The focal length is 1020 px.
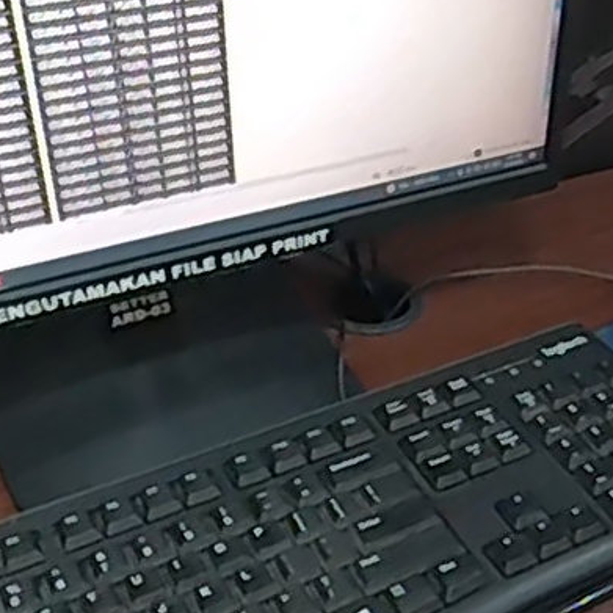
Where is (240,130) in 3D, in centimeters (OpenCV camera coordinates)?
(-3.1, -8.5, 49.9)

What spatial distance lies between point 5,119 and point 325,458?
0.212 m

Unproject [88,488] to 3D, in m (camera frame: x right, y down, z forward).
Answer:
(-0.104, 0.087, 0.493)

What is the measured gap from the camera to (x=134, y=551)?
1.474 feet

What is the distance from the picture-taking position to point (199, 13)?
1.512 feet

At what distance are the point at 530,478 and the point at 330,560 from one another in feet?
0.353

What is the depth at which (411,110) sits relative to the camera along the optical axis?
1.761ft

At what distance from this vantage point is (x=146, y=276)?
1.702 ft

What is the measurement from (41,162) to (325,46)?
0.146 metres

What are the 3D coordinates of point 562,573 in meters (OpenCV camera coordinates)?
(0.113, 0.118, 0.439)

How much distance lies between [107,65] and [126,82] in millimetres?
12

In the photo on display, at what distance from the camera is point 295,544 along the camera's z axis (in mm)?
449

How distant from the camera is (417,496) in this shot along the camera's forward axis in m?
0.471

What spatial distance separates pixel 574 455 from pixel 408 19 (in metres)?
0.232

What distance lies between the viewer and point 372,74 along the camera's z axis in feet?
1.704

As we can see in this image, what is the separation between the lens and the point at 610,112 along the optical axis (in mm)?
774

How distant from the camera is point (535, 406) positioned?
0.517 meters

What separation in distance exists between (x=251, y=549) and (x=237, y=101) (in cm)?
21.0
